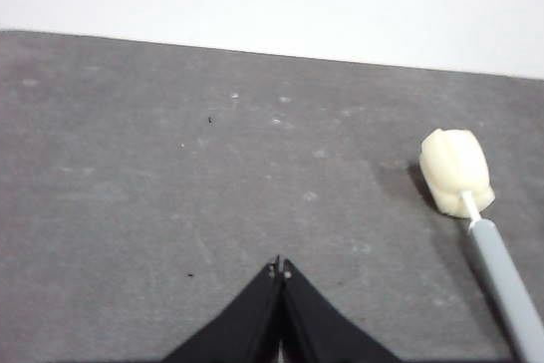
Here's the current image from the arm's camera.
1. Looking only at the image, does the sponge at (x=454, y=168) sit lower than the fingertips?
No
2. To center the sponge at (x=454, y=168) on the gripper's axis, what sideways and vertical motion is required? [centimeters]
Right by 14 cm and down by 5 cm
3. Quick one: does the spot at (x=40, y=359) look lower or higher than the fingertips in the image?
Lower
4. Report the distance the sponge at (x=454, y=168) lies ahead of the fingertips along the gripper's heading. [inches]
9 in
